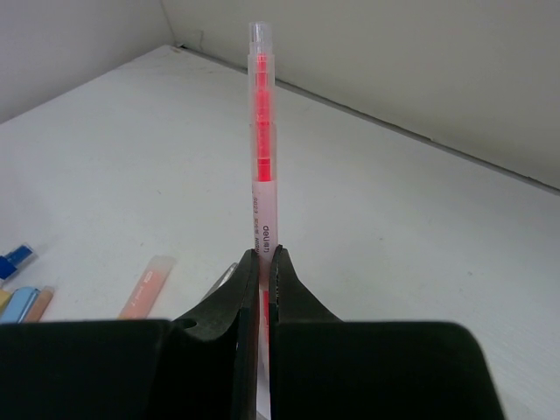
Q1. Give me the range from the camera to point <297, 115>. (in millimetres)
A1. 517 millimetres

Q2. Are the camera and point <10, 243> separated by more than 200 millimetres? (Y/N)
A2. Y

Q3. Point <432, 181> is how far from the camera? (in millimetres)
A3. 399 millimetres

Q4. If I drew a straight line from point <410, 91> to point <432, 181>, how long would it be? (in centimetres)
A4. 12.7 centimetres

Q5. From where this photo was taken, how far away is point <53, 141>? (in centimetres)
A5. 55.0 centimetres

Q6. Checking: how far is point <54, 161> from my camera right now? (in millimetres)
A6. 513 millimetres

